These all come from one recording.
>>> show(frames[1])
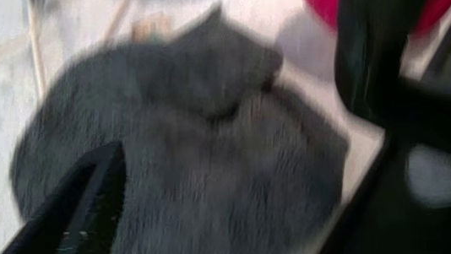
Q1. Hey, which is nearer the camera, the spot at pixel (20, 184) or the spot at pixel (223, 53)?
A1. The spot at pixel (20, 184).

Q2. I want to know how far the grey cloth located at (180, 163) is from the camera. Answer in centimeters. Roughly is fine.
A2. 19 cm.

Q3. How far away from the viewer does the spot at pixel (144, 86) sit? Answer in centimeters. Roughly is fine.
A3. 22 cm.

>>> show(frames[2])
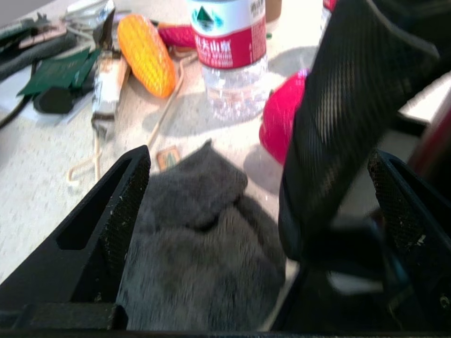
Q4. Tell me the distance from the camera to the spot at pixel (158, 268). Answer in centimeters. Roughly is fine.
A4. 16 cm.

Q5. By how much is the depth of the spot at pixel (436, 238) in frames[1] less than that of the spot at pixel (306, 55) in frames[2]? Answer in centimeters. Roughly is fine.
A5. 16 cm.

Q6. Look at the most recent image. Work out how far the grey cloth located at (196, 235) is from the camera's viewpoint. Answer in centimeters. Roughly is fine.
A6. 19 cm.

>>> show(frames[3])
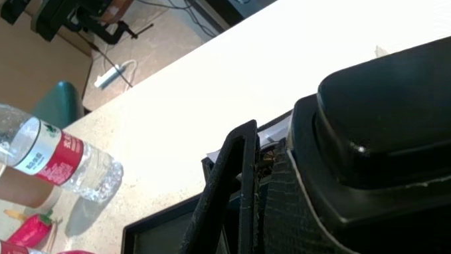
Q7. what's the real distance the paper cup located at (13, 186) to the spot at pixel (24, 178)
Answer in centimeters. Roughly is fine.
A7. 2 cm.

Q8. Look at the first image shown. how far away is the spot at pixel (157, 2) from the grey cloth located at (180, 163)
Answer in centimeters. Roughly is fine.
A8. 18 cm.

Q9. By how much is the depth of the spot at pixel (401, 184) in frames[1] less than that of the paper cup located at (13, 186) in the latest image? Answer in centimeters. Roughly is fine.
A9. 39 cm.

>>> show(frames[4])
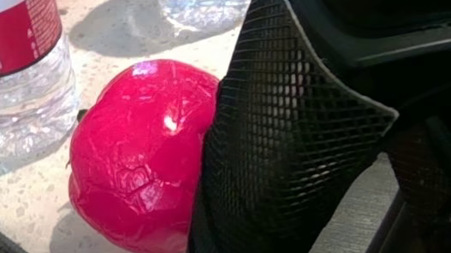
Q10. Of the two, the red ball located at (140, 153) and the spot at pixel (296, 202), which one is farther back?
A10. The red ball located at (140, 153).

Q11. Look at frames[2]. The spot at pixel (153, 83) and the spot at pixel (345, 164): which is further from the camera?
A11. The spot at pixel (153, 83).

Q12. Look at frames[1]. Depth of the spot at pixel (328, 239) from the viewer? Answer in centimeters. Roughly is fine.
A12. 21 cm.

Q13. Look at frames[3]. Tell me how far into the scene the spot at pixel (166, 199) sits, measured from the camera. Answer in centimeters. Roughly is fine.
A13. 49 cm.

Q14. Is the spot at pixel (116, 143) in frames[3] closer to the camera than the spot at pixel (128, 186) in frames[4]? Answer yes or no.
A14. No.

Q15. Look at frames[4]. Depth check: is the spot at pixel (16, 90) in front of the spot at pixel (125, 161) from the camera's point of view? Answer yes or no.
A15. No.

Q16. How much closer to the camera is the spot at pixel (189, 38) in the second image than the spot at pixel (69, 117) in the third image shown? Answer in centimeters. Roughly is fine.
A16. 103 cm.

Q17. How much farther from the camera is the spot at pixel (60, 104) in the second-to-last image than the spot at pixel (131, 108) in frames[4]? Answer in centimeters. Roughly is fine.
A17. 127 cm.

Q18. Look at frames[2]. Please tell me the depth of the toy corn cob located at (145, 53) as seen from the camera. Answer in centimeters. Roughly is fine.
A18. 34 cm.

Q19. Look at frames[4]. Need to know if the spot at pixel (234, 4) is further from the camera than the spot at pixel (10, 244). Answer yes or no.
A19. Yes.

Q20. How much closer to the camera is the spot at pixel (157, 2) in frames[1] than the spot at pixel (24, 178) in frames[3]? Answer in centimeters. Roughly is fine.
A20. 28 cm.

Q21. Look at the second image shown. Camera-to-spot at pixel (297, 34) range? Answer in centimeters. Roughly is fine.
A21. 40 cm.

